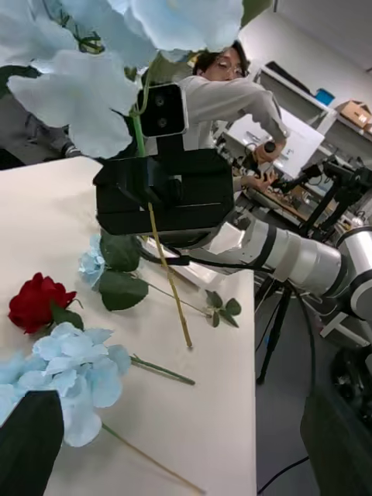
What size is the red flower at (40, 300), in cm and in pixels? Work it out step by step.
Physical size ≈ 7.8 cm
Opposite edges: (18, 326), (56, 283)
Size in the image = √((56 - 18)² + (326 - 283)²) = 57 px
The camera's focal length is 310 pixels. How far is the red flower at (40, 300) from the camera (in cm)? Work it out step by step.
Distance from the camera = focal length × physical size / size in the image = 310 × 7.8 / 57 = 42.4 cm
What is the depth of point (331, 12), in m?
4.31
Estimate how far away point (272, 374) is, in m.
1.95
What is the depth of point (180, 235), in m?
0.30
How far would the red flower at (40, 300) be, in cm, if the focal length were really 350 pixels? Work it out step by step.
Distance from the camera = focal length × physical size / size in the image = 350 × 7.8 / 57 = 47.9 cm
